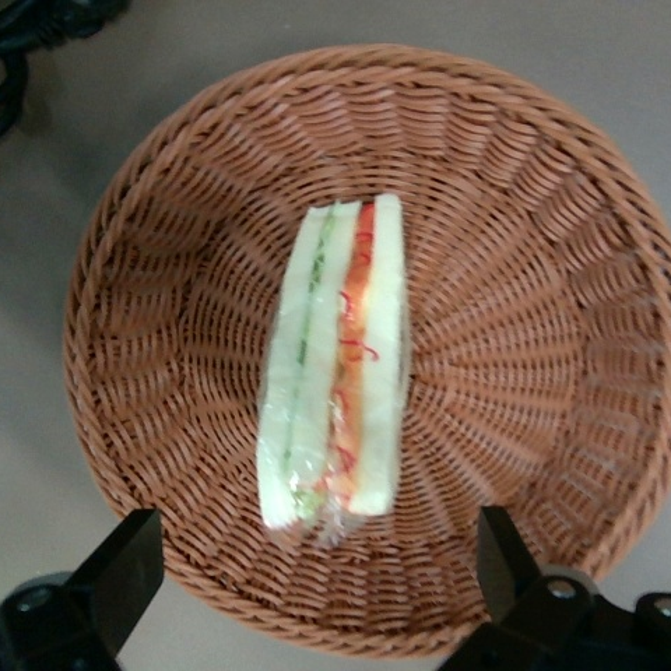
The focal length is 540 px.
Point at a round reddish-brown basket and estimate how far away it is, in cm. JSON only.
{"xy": [555, 366], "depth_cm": 28.4}
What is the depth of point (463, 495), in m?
0.304
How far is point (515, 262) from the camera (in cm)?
27.2
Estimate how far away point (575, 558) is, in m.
0.262
